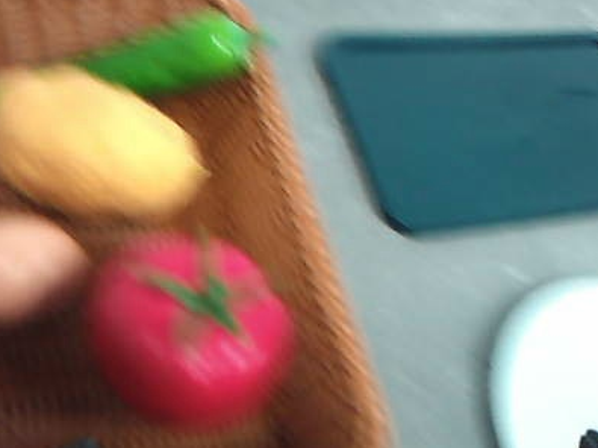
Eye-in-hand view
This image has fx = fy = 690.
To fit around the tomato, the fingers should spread 3.2 inches.
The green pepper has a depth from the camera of 14.1 inches.
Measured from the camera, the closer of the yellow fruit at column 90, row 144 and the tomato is the tomato.
